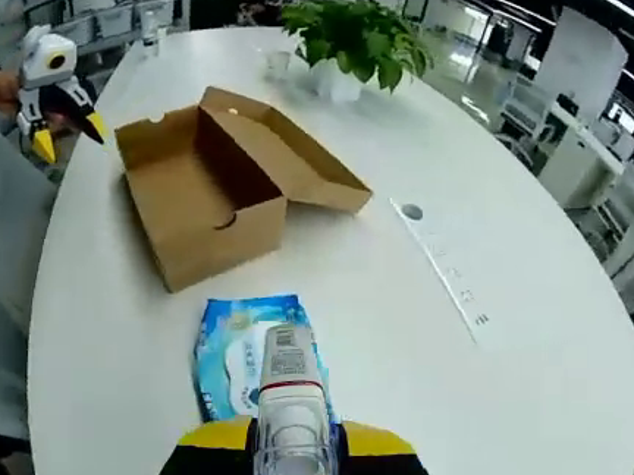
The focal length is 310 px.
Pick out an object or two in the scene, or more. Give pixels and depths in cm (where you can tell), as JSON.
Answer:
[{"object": "table", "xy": [502, 384], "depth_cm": 32.9}, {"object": "open shoe box", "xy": [206, 183], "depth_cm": 46.5}, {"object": "clear tube", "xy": [289, 411]}]

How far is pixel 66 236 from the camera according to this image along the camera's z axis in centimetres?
35.3

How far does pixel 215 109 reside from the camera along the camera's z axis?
0.501 meters

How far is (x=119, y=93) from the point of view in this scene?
2.278ft

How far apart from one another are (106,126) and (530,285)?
0.937m

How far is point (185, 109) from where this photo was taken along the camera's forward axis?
0.467 meters

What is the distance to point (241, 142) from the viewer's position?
41.4 cm

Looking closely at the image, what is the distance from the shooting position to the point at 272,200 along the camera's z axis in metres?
0.337

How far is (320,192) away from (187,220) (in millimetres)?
192

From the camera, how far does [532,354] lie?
36.9 centimetres

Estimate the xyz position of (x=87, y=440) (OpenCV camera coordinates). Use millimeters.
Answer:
(-230, 198, 196)

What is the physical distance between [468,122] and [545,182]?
2.194 m

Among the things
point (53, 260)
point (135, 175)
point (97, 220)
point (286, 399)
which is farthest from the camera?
point (135, 175)

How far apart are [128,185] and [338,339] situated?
0.410 meters

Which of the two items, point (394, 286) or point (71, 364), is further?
point (394, 286)

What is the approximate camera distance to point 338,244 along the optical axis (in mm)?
433

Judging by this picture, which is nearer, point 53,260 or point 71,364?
point 71,364

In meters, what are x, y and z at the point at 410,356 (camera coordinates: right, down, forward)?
(0.113, 0.139, 0.337)
